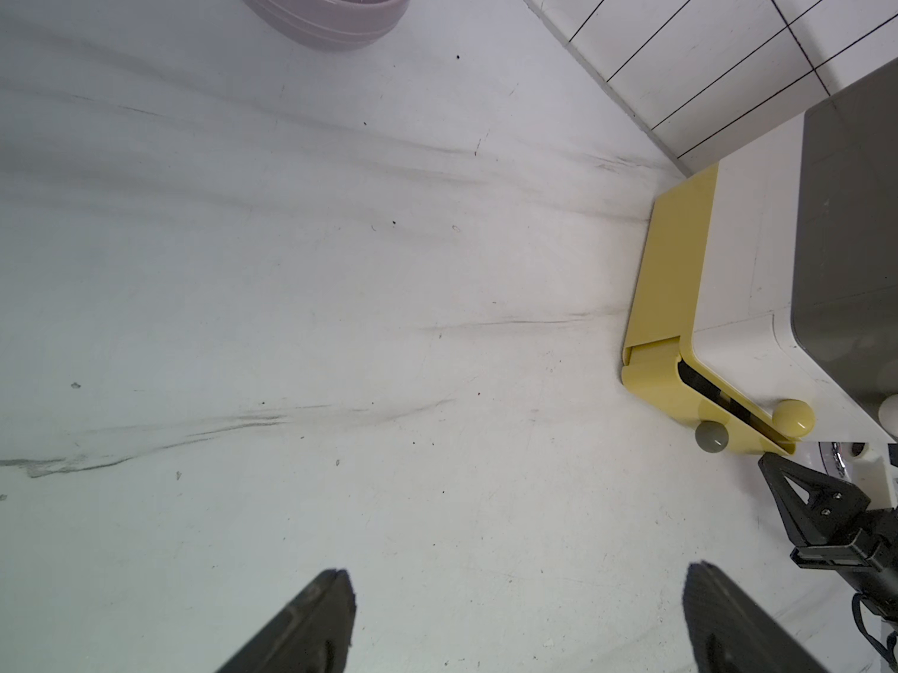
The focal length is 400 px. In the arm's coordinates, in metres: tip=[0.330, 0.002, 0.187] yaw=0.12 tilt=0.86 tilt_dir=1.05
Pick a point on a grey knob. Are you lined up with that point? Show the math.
Grey knob: pixel (712, 437)
Going straight down, the gripper lands at: (343, 495)
Gap right in the picture ≈ 0.327 m
Gap up in the picture ≈ 0.031 m
Picture right, in the arm's axes = (cos(yaw), sin(yaw)) = (cos(0.12), sin(0.12)) = (0.993, 0.120)
Picture up, in the arm's axes = (-sin(yaw), cos(yaw)) = (-0.120, 0.993)
Move = gap right × picture right + gap up × picture up = 0.327 × (0.993, 0.120) + 0.031 × (-0.120, 0.993) = (0.321, 0.070) m
New position = tip + move = (0.330, 0.002) + (0.321, 0.070) = (0.651, 0.072) m
Distance to move = √(0.321² + 0.070²) = 0.329 m
Lined up (within 0.02 m)? 0.329 ≥ 0.02, so no
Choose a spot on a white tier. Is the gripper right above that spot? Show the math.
White tier: pixel (744, 258)
Going straight down, the gripper lands at: (343, 495)
Gap right in the picture ≈ 0.262 m
Gap up in the picture ≈ 0.161 m
Picture right, in the arm's axes = (cos(yaw), sin(yaw)) = (cos(0.12), sin(0.12)) = (0.993, 0.120)
Picture up, in the arm's axes = (-sin(yaw), cos(yaw)) = (-0.120, 0.993)
Move = gap right × picture right + gap up × picture up = 0.262 × (0.993, 0.120) + 0.161 × (-0.120, 0.993) = (0.241, 0.191) m
New position = tip + move = (0.330, 0.002) + (0.241, 0.191) = (0.571, 0.193) m
Distance to move = √(0.241² + 0.191²) = 0.308 m
Lined up (within 0.02 m)? 0.308 ≥ 0.02, so no
